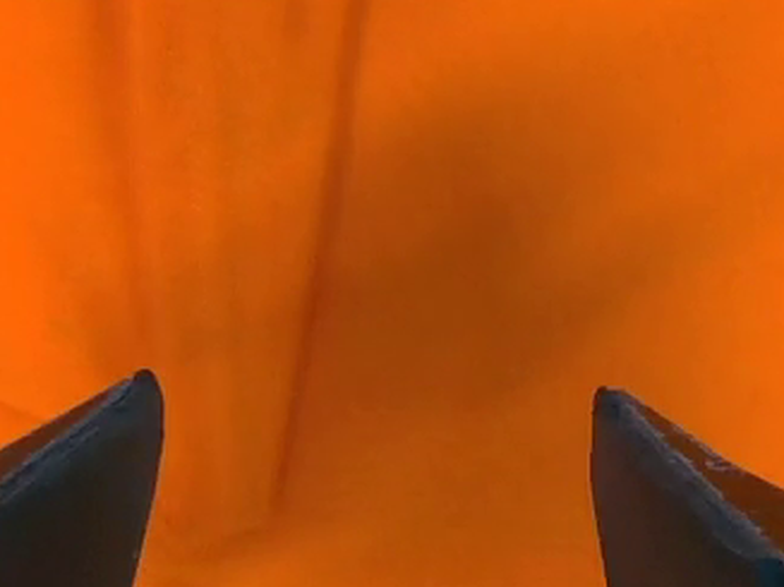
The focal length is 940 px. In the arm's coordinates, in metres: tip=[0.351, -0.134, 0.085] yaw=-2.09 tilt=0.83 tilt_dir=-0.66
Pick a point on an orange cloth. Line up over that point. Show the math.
Orange cloth: pixel (392, 80)
Going straight down, the gripper lands at: (345, 355)
Offset right in the image ≈ 0.010 m
Offset up in the image ≈ 0.062 m
Image right, in the arm's axes = (cos(yaw), sin(yaw)) = (cos(-2.09), sin(-2.09)) = (-0.496, -0.868)
Image up, in the arm's axes = (-sin(yaw), cos(yaw)) = (0.868, -0.496)
Move = offset right × image right + offset up × image up = 0.010 × (-0.496, -0.868) + 0.062 × (0.868, -0.496) = (0.049, -0.039) m
New position = tip + move = (0.351, -0.134) + (0.049, -0.039) = (0.400, -0.173) m
Distance to move = √(0.049² + (-0.039)²) = 0.063 m
Lined up already (within 0.02 m)? 0.063 ≥ 0.02, so no
